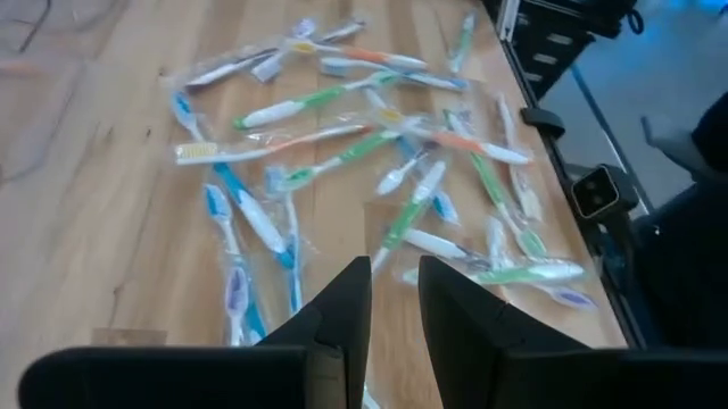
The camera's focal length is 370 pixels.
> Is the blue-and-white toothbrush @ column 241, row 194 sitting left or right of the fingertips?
I'd say left.
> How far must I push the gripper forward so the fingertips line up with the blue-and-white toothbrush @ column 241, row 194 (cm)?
17.0 cm or so.
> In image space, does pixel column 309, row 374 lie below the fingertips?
Yes.
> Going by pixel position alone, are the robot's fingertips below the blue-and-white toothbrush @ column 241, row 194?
Yes.
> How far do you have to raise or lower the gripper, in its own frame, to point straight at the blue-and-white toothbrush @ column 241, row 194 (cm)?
You'd move 3.1 cm down.
